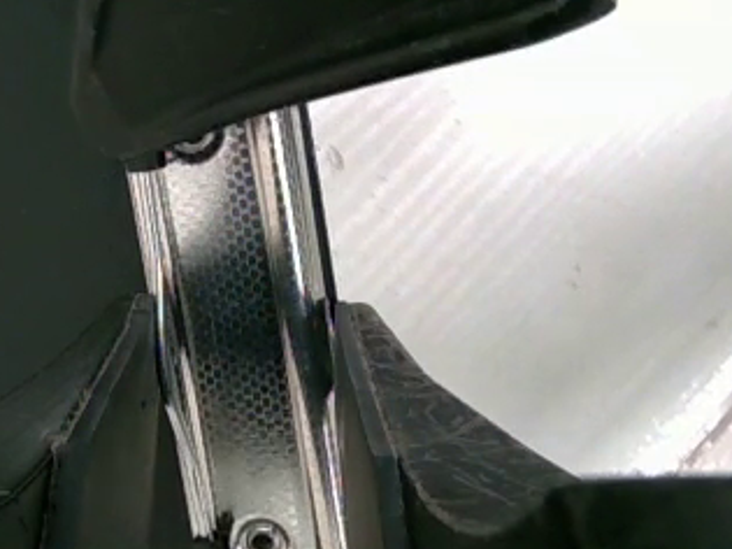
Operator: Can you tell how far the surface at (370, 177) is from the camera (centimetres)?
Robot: 23.6 centimetres
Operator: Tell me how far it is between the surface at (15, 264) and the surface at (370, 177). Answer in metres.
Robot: 0.096 metres
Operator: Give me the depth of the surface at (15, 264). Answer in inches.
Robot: 9.1 inches
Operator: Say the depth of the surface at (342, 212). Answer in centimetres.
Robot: 23.5 centimetres
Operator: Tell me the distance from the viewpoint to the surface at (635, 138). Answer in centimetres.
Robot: 23.9 centimetres
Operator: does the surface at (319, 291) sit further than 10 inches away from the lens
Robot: no
